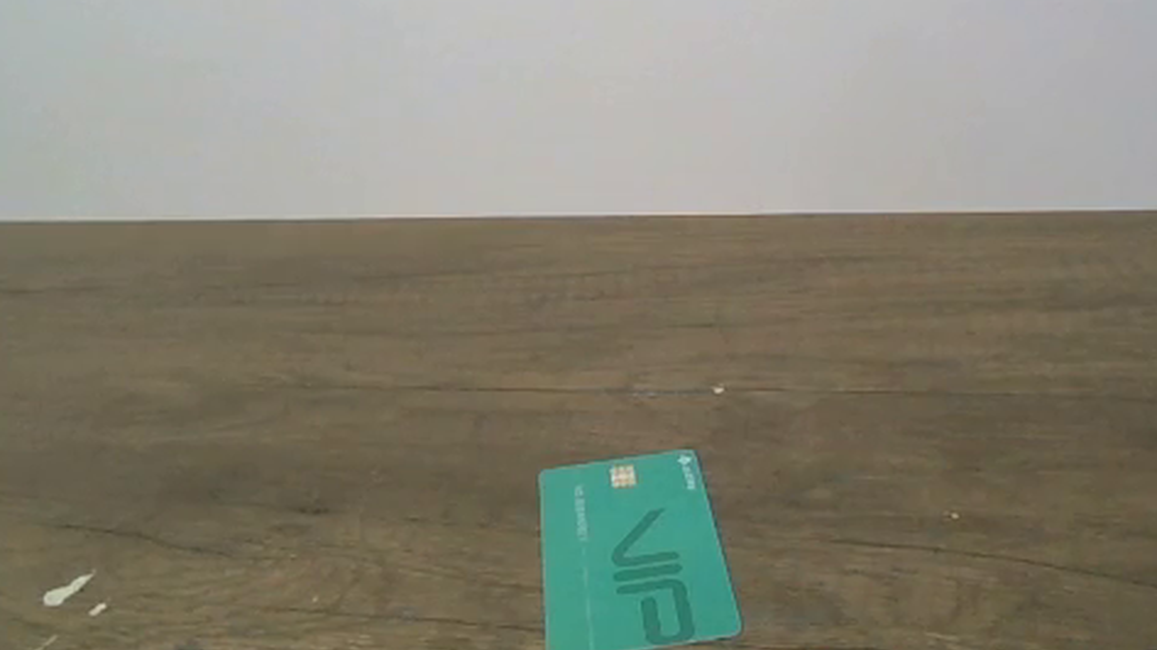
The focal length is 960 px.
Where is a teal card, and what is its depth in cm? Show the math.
Position in the image: (637, 577)
Opposite edges: (543, 568), (717, 541)
Size in pixels = sqrt((717 - 543)^2 + (568 - 541)^2) = 176 px
True size: about 5.4 cm
Depth = focal length * true size / size in pixels = 960 * 5.4 / 176 = 29.5 cm
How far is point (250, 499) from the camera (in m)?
0.328
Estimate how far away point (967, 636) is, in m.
0.256
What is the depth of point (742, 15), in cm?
44.7
